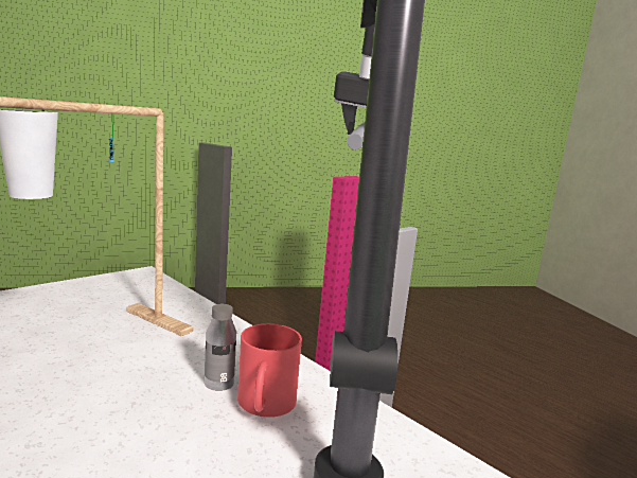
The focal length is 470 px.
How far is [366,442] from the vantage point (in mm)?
488

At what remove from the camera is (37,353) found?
2.368 ft

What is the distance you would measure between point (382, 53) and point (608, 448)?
88.01 inches

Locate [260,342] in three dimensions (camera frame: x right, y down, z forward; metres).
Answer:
(-0.087, 0.155, 0.692)

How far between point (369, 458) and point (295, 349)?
175mm

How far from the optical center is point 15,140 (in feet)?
1.823

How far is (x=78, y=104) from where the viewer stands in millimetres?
652

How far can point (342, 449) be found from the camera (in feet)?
1.609

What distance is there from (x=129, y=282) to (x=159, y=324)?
0.842 feet

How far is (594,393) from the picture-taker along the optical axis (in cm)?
248.5

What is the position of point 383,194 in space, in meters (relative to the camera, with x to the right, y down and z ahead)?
(0.060, -0.042, 0.447)

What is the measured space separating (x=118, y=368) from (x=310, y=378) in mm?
301

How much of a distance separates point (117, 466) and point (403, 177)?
1.463 feet

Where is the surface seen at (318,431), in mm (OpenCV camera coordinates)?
(-1, 254, 617)

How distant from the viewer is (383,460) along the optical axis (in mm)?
579

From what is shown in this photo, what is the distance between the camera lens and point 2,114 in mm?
546

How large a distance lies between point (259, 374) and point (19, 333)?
0.485m

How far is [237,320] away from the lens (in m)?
0.921
